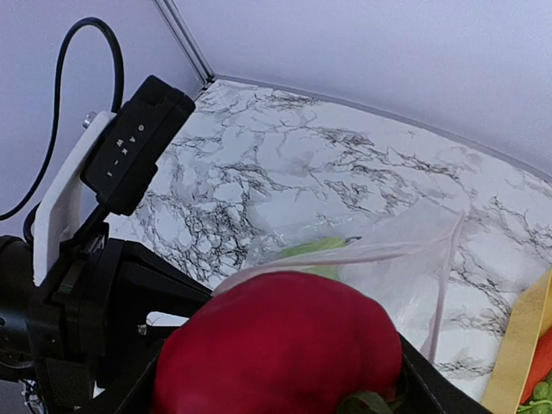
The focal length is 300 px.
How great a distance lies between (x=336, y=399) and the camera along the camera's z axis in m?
0.06

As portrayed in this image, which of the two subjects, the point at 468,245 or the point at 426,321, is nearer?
the point at 426,321

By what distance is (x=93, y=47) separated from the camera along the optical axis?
1.607 feet

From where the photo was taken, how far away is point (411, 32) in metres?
0.33

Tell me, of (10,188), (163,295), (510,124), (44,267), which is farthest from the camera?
(10,188)

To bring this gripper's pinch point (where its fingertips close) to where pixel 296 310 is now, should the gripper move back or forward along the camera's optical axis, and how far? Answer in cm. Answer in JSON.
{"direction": "back", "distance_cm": 2.3}

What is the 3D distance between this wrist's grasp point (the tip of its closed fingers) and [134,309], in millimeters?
62

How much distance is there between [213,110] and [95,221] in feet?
1.81

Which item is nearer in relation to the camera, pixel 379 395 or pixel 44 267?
pixel 379 395

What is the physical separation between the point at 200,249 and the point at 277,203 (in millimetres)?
138

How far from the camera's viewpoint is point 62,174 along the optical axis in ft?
0.30

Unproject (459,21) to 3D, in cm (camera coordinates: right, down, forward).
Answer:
(23.6, -22.7, 26.8)

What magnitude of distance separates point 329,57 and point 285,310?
498 millimetres

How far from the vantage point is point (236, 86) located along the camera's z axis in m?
0.64

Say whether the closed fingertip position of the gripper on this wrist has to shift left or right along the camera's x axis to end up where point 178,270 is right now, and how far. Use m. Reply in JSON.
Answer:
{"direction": "left", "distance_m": 0.046}

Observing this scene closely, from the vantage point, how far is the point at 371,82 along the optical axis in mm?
457

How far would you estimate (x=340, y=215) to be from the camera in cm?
40.3

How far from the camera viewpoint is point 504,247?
299 mm

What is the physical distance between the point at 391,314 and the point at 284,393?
0.30 metres

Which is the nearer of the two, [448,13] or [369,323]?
[369,323]

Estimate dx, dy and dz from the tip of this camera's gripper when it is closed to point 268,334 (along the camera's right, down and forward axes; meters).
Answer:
(-0.001, -0.021, -0.028)

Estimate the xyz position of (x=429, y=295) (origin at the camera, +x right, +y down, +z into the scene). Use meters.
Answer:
(0.191, 0.108, 0.309)

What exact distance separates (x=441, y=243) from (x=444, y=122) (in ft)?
0.70

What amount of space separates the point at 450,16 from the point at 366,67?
177mm

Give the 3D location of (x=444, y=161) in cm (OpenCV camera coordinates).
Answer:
(26.2, -6.4, 38.8)

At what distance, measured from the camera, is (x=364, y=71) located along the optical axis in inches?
17.49

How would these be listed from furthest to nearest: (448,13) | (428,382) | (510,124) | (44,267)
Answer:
1. (510,124)
2. (448,13)
3. (44,267)
4. (428,382)
